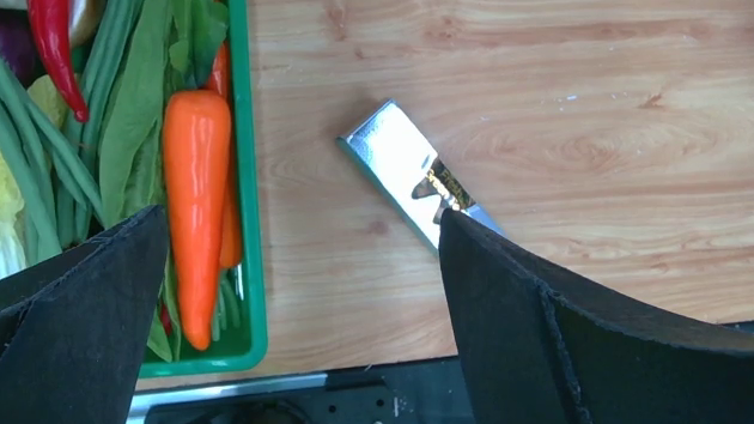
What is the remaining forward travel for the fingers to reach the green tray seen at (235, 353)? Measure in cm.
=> 3.8 centimeters
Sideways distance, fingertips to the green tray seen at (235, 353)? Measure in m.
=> 0.048 meters to the left
